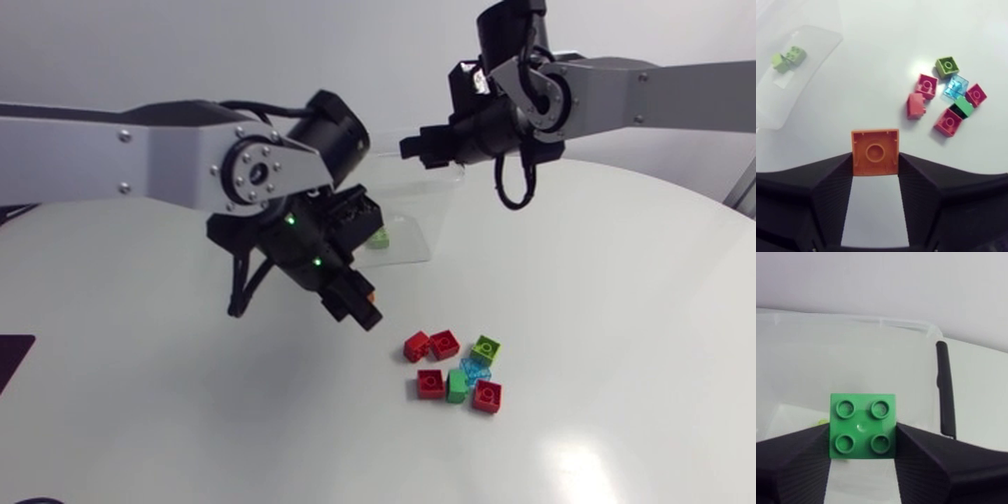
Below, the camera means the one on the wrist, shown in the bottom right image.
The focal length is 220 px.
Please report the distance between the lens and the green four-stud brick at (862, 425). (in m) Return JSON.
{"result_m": 0.097}
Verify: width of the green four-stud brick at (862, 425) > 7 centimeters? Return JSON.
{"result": false}
